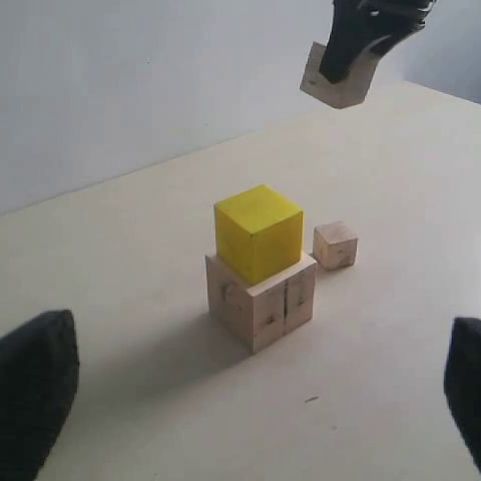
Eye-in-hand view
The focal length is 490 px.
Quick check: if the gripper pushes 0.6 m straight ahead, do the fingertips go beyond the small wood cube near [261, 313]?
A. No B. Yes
B. Yes

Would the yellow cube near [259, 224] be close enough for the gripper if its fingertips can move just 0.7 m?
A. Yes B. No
A. Yes

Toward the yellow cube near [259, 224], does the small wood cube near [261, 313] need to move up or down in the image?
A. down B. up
B. up

